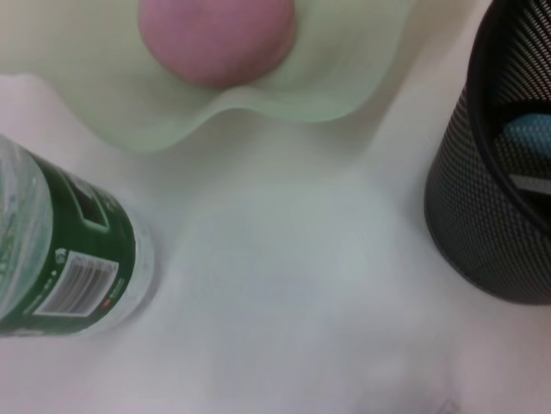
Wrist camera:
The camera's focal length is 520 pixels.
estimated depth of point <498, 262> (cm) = 15.1
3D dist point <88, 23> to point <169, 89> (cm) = 4.4
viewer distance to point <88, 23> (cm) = 22.8
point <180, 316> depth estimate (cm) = 21.6
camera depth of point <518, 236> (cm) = 12.1
